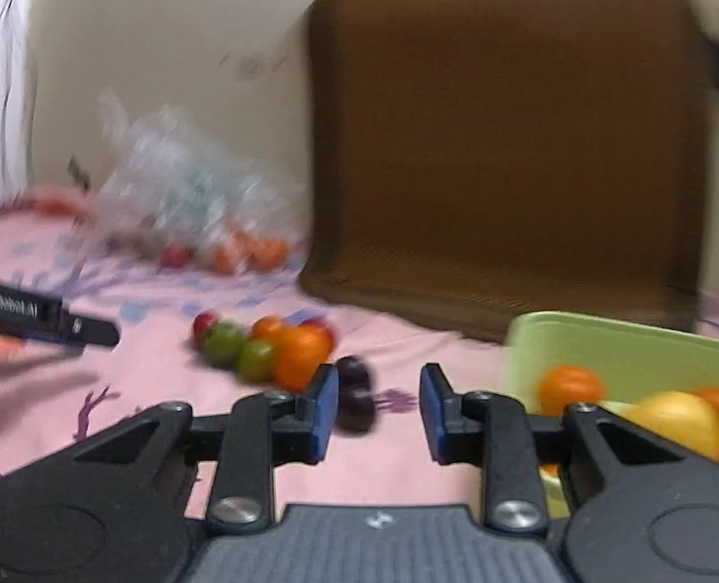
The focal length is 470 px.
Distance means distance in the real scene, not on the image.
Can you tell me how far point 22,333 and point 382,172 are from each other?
0.353 m

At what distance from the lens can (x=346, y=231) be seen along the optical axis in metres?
0.490

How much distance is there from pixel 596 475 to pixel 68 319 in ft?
0.802

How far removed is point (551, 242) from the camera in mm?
399

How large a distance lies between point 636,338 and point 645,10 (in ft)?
0.914

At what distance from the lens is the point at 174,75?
53.3 centimetres

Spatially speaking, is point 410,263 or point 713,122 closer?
point 713,122

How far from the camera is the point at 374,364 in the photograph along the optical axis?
0.321 metres

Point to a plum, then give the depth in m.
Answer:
[357,409], 0.250 m

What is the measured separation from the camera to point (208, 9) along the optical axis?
48.4 centimetres

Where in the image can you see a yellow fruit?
[681, 421]

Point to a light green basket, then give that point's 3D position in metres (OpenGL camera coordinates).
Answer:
(673, 358), at (0.210, -0.048, -0.265)

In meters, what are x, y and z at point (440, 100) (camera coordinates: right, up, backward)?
(0.074, 0.174, -0.402)

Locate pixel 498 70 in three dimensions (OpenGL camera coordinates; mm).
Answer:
(122, 193, -370)

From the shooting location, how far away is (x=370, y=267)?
47.6 centimetres

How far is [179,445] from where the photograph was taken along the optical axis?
0.079 meters

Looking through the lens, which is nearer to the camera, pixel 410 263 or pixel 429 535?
pixel 429 535

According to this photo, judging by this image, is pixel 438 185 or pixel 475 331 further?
pixel 438 185

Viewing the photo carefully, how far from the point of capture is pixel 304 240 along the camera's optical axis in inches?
20.41

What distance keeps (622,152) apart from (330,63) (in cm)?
29.2
